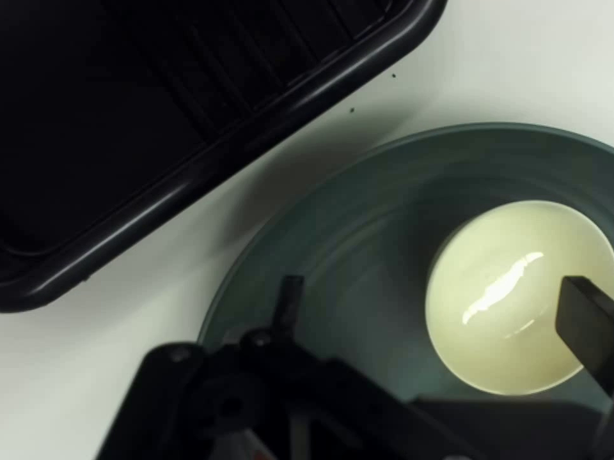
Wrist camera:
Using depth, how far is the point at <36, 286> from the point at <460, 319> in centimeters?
17.2 cm.

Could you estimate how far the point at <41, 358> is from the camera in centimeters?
22.9 cm.

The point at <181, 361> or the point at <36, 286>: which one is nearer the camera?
The point at <181, 361>.

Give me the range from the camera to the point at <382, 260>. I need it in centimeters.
21.9 cm.

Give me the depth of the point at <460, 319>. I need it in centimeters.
19.5 cm.

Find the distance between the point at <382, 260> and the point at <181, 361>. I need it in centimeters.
13.0 cm.

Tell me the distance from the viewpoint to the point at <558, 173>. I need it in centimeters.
19.4 cm.

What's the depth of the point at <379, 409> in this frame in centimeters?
8.4 cm.

